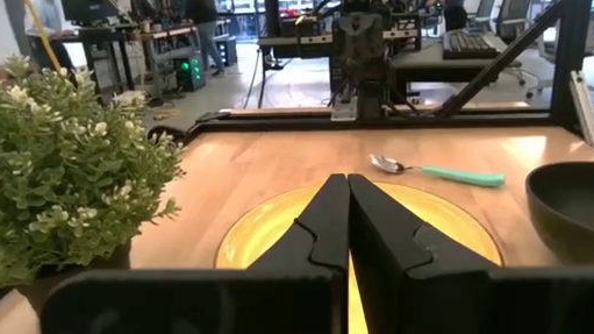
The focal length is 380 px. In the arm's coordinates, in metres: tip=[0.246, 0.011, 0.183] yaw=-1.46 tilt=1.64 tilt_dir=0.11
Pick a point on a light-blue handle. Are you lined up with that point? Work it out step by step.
Light-blue handle: at (488, 180)
Where the gripper would land if it went straight down: below the image
Error right in the image ≈ 0.204 m
Error up in the image ≈ 0.352 m
Image right, in the arm's axes = (cos(yaw), sin(yaw)) = (cos(-1.46), sin(-1.46)) = (0.111, -0.994)
Image up, in the arm's axes = (-sin(yaw), cos(yaw)) = (0.994, 0.111)
Move = error right * image right + error up * image up = 0.204 * (0.111, -0.994) + 0.352 * (0.994, 0.111) = (0.373, -0.164) m
Goal = tip + move = (0.246, 0.011) + (0.373, -0.164) = (0.619, -0.153) m
Distance to move = sqrt(0.373^2 + (-0.164)^2) = 0.407 m
Lined up (within 0.02 m)? 0.407 >= 0.02, so no
